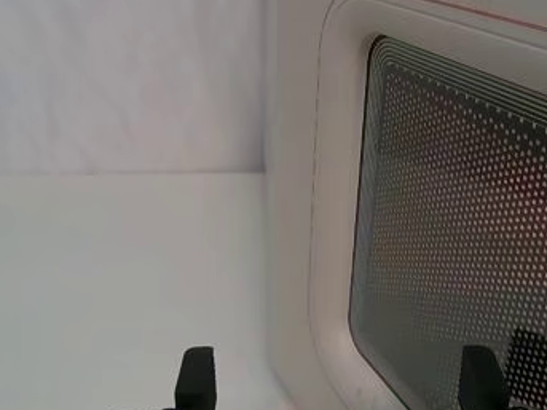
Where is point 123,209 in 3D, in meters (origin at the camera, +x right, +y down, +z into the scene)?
(-0.120, 0.003, 0.517)

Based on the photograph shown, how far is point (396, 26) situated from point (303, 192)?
97 millimetres

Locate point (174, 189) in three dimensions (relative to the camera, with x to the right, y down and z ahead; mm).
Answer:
(-85, -15, 551)

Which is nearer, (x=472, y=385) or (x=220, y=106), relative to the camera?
(x=472, y=385)

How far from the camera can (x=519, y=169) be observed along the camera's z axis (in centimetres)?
16.0

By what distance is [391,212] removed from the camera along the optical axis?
222mm

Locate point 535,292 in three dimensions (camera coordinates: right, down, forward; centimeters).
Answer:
(6.9, 2.3, 16.5)

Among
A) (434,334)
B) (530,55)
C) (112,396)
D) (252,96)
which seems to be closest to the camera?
(530,55)

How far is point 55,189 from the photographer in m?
0.546

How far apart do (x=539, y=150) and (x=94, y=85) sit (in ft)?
1.475

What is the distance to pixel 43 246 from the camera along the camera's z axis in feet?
1.532

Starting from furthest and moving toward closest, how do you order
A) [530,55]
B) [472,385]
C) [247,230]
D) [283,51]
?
[247,230], [283,51], [472,385], [530,55]

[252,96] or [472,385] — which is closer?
[472,385]

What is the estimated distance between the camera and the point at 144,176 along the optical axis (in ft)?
1.880

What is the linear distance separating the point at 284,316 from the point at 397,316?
0.088 metres

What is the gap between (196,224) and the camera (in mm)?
498

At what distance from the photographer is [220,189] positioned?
0.553m

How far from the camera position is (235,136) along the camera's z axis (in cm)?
56.7

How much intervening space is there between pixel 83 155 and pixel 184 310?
0.748 ft

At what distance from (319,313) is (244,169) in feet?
1.052

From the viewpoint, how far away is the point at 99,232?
486 mm

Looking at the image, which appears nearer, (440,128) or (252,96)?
(440,128)

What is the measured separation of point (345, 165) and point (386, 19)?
6.7 cm
